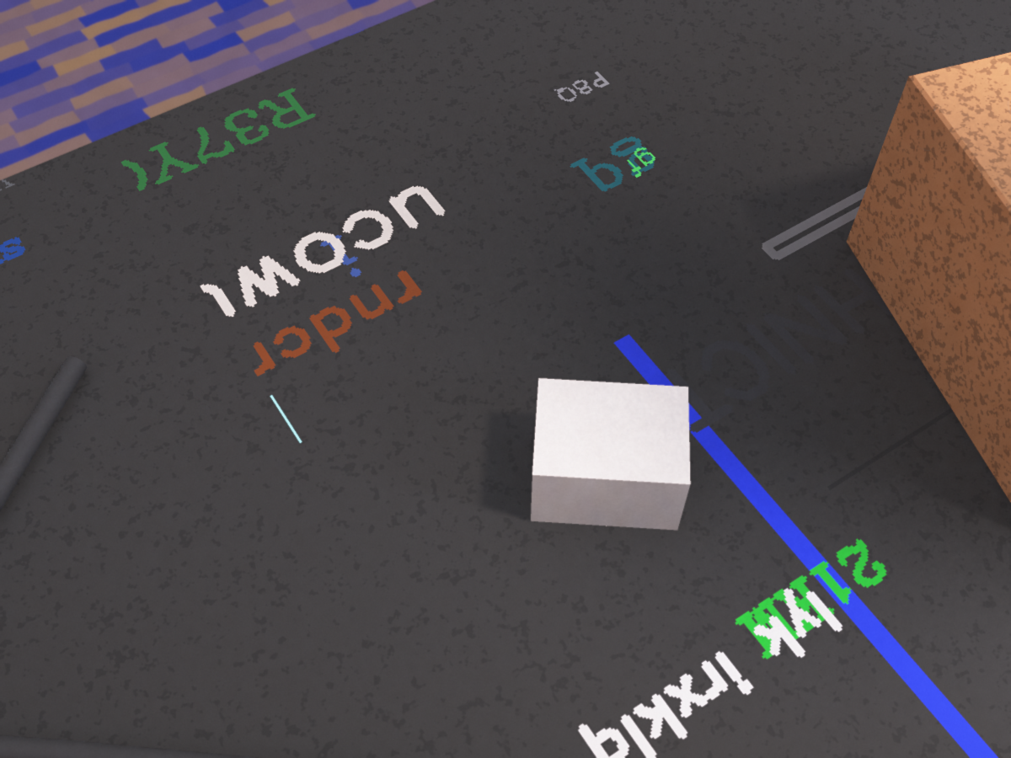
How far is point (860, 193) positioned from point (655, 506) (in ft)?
0.46

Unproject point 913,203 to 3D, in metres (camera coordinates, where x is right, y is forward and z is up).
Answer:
(0.111, 0.314, 0.048)

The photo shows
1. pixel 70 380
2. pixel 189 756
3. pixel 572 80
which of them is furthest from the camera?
pixel 572 80

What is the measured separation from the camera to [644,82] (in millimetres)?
396

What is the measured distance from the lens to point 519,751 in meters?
0.27

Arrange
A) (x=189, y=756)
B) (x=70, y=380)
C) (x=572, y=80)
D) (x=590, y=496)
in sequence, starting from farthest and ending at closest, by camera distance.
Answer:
1. (x=572, y=80)
2. (x=70, y=380)
3. (x=590, y=496)
4. (x=189, y=756)

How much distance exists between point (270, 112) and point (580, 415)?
0.555 feet

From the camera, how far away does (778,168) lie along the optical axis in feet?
1.23

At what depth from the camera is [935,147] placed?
29.7 cm

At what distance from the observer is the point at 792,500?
307 mm

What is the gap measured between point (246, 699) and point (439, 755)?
0.05 meters

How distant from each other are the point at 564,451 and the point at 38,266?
0.18 meters

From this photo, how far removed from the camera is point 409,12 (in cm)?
41.7

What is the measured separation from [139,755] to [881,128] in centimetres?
29.4

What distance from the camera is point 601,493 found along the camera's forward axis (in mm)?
288

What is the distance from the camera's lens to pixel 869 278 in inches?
13.68

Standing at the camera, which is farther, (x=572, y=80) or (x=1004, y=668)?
(x=572, y=80)

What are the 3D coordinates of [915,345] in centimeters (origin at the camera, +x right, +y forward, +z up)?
(11.8, 33.2, 1.0)

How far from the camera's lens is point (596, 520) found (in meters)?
0.30

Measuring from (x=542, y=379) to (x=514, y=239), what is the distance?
0.07 m

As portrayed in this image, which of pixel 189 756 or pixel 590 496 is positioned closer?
pixel 189 756

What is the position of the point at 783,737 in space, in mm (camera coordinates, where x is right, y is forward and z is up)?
(66, 273, -85)

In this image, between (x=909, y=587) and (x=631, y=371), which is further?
(x=631, y=371)
